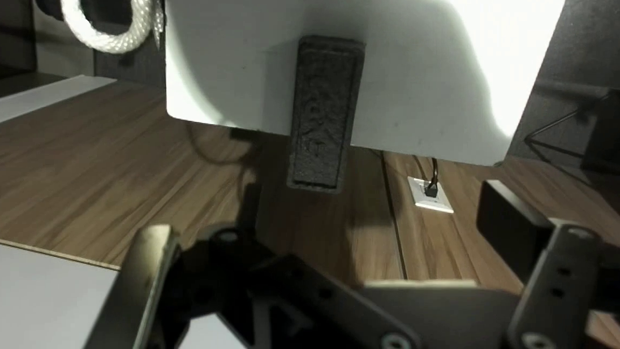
(1) Quick question, how long is the unmoved dark block?
A. 2.5 inches
B. 5.2 inches
Solution: B
(2) Between the unmoved dark block near column 325, row 114 and the desk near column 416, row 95, how far is it?
A. 3.0 inches
B. 1.4 inches
Solution: A
(3) Width across the unmoved dark block, please.
A. 0.4 inches
B. 0.9 inches
C. 0.2 inches
D. 2.0 inches
Solution: D
(4) At what distance from the camera does the desk appear?
A. 7.4 inches
B. 12.7 inches
C. 21.9 inches
D. 4.3 inches
Solution: B
(5) depth of the unmoved dark block
A. 7.6 inches
B. 36.3 inches
C. 12.8 inches
D. 21.5 inches
Solution: C
